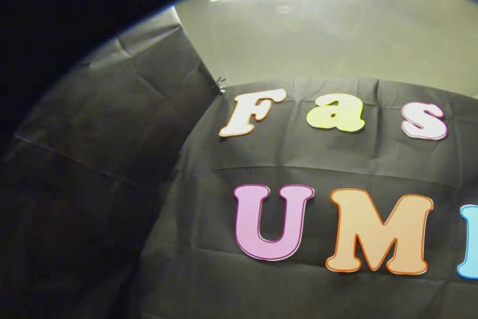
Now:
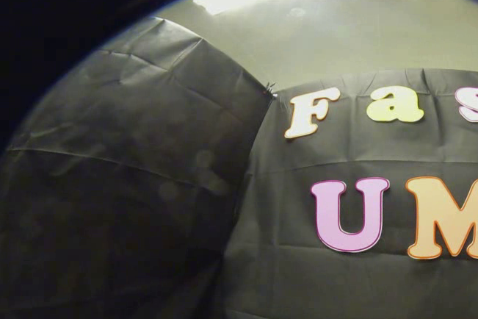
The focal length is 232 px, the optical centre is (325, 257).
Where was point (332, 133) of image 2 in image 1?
[267, 135]
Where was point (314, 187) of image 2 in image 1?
[238, 190]
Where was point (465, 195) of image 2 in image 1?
[390, 210]
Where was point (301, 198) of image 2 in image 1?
[223, 201]
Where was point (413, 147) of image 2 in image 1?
[346, 157]
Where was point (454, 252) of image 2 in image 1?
[373, 266]
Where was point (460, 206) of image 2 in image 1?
[383, 221]
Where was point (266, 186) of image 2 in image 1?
[191, 184]
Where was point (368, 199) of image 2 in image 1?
[290, 207]
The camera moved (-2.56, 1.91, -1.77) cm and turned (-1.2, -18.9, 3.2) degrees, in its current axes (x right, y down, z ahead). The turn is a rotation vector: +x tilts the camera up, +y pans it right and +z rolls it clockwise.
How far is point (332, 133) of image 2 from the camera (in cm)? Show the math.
Same point in image 1: (267, 135)
Lens distortion: too large to triangulate
Estimated depth ≈ 83.9 cm
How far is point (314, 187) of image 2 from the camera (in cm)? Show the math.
Same point in image 1: (238, 190)
Lens distortion: too large to triangulate
Estimated depth ≈ 87.4 cm
